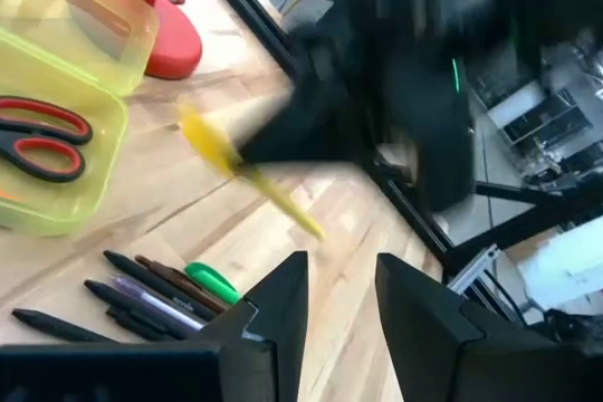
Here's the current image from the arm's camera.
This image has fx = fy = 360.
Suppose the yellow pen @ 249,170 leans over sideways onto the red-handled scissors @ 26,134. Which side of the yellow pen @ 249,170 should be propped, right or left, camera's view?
left
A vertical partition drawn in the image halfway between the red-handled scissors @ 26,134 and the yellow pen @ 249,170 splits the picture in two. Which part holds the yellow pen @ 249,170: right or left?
right
